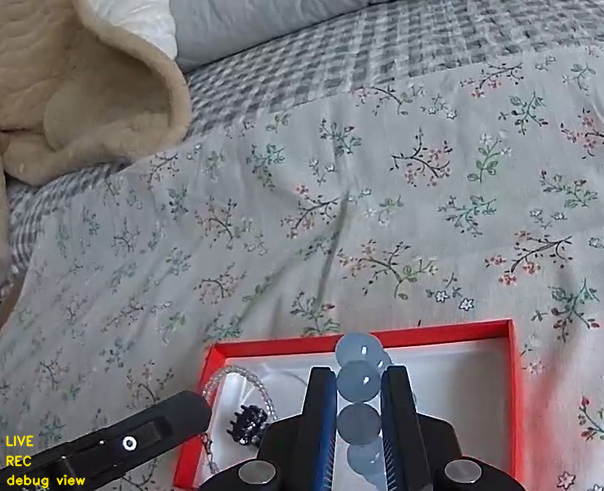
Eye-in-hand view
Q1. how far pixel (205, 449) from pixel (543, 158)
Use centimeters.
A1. about 32.6 cm

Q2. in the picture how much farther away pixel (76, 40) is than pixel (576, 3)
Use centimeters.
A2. about 39.8 cm

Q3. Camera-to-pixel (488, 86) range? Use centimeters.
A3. about 37.8 cm

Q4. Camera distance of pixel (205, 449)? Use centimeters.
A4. about 25.2 cm

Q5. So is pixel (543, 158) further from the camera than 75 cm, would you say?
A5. nope

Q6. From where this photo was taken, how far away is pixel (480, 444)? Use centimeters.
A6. about 18.7 cm

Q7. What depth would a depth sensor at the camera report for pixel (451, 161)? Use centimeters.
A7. about 38.4 cm

